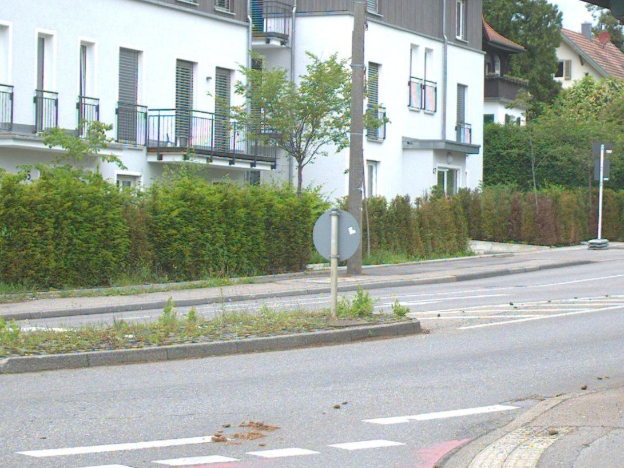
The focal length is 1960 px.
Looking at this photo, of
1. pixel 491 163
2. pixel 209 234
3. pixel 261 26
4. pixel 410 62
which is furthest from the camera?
pixel 491 163

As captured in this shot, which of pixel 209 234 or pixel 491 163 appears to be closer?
pixel 209 234

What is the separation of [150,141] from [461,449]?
121ft

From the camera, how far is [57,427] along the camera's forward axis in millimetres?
13276

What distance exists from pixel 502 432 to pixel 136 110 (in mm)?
35162

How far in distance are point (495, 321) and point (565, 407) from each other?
1051cm

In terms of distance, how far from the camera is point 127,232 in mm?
34779

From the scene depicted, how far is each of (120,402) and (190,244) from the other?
2138 centimetres

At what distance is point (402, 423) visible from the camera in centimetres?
1382

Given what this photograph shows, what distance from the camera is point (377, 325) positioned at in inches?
857

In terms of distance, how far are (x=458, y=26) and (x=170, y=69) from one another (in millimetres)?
18862

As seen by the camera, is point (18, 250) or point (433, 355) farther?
point (18, 250)

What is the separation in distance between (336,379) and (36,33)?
28.2 metres

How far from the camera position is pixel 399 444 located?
12.7 m

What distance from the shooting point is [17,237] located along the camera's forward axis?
32.6 meters

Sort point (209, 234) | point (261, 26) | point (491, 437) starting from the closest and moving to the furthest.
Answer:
point (491, 437) → point (209, 234) → point (261, 26)

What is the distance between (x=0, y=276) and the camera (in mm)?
32371

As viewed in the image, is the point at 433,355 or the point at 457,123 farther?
the point at 457,123

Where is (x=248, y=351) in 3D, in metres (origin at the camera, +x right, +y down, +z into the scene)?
(-0.62, 1.14, 19.18)

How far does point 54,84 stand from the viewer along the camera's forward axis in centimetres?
4453

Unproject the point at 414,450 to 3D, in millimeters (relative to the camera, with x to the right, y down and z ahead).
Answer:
(652, 1372, 12494)

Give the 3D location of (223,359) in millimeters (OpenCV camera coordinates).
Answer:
(-841, 1188, 18818)

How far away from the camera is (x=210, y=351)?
18.8m
